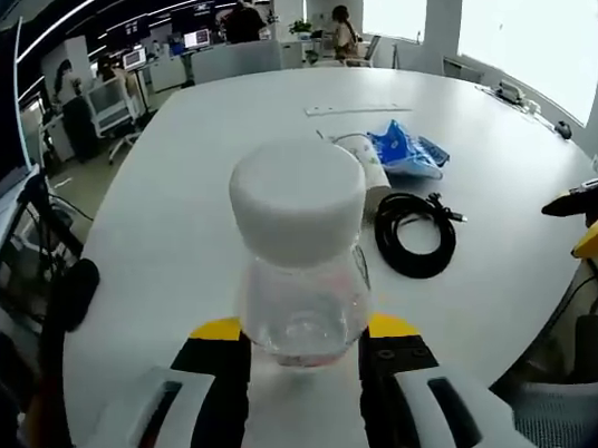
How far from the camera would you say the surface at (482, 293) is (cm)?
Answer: 19.1 centimetres
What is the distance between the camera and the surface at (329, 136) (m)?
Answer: 0.417 metres
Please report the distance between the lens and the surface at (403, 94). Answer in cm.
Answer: 63.8 centimetres
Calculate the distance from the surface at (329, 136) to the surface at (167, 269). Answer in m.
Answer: 0.350 metres
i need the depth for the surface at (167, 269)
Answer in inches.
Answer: 9.2 inches
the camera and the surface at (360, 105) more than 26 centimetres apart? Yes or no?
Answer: yes
